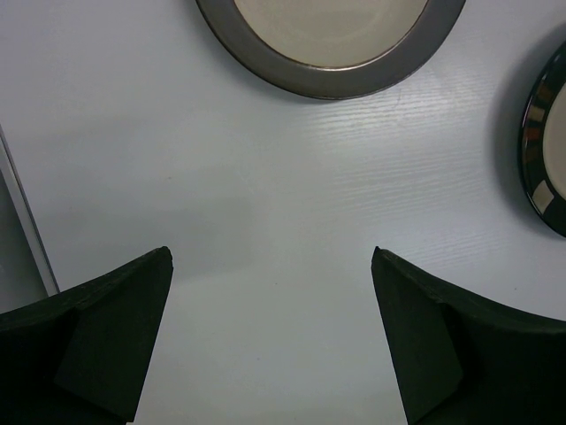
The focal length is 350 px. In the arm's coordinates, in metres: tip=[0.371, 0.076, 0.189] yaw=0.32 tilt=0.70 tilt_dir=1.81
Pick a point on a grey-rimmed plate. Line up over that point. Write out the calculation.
Grey-rimmed plate: pixel (364, 79)
Where the gripper would land: (266, 200)
Offset right in the picture ≈ 0.083 m
Offset up in the picture ≈ 0.103 m
Picture right, in the arm's axes = (cos(yaw), sin(yaw)) = (cos(0.32), sin(0.32)) = (0.949, 0.315)
Picture up, in the arm's axes = (-sin(yaw), cos(yaw)) = (-0.315, 0.949)
Move = offset right * picture right + offset up * picture up = 0.083 * (0.949, 0.315) + 0.103 * (-0.315, 0.949) = (0.046, 0.124) m
Goal = tip + move = (0.371, 0.076) + (0.046, 0.124) = (0.417, 0.200) m
Length of the move = sqrt(0.046^2 + 0.124^2) = 0.132 m
Lined up before moving (within 0.02 m)? 0.132 >= 0.02, so no
